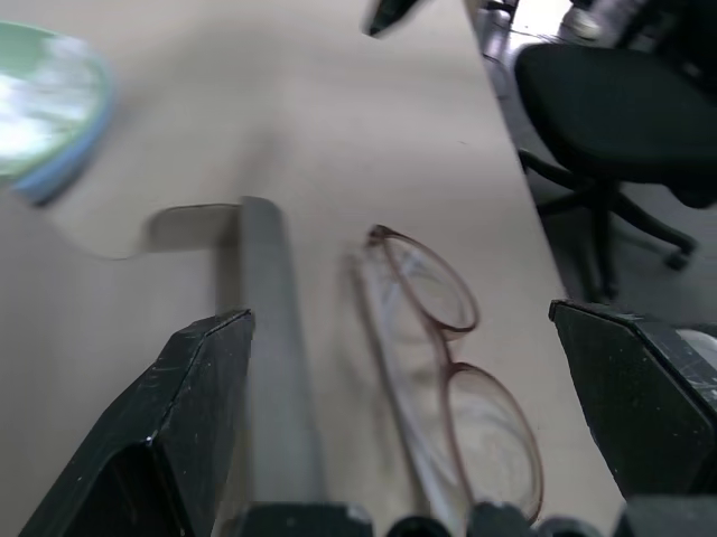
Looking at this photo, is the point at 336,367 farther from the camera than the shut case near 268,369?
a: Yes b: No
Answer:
a
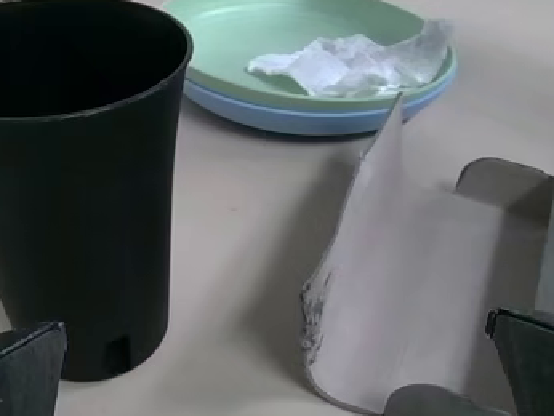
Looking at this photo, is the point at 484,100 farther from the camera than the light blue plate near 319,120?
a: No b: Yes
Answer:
b
